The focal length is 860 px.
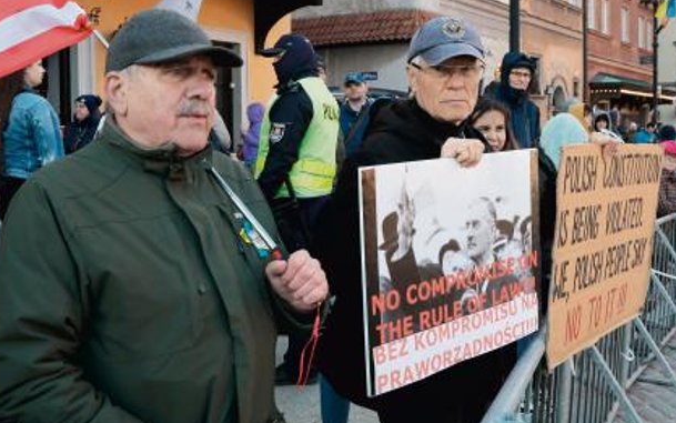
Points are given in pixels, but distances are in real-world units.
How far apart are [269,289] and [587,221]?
1744 millimetres

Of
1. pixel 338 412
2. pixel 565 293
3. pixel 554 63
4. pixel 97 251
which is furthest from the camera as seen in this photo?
pixel 554 63

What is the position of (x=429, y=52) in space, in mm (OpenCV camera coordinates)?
(296, -516, 2793)

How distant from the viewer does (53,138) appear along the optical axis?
4.91m

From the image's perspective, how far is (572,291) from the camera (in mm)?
3282

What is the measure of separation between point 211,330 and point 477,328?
116 centimetres

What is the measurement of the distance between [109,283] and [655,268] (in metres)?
5.75

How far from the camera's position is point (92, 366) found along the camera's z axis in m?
1.92

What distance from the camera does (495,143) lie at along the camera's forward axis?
3569mm

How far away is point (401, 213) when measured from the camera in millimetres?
2516

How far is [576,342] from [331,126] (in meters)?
2.05

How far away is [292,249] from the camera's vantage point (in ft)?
15.7

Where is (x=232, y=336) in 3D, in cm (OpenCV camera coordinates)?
(-24, 29, 197)

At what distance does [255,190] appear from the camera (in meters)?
2.33

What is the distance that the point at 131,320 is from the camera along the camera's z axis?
6.12 ft

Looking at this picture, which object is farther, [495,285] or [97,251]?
[495,285]

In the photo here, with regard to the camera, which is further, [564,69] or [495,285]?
[564,69]

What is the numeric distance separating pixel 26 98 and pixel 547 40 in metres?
23.8

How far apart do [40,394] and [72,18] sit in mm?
1687

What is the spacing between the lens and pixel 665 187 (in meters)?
8.13

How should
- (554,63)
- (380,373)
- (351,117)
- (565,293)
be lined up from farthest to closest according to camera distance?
(554,63), (351,117), (565,293), (380,373)

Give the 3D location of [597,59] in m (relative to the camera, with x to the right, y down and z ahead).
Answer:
(9.91, -5.80, 32.52)
